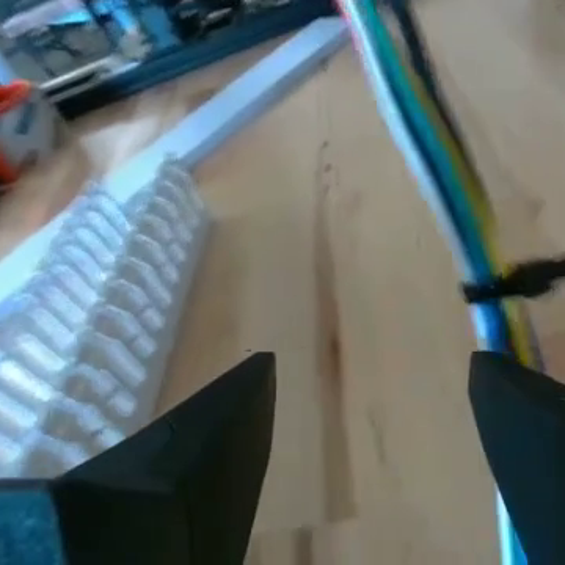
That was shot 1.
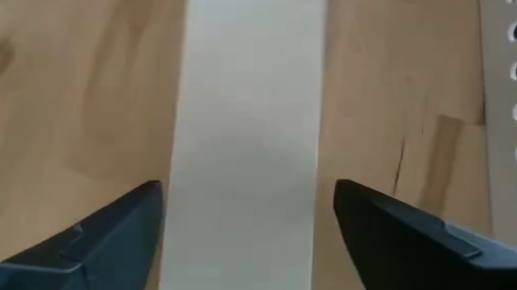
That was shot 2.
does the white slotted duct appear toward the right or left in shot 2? right
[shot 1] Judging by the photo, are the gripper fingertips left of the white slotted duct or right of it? right
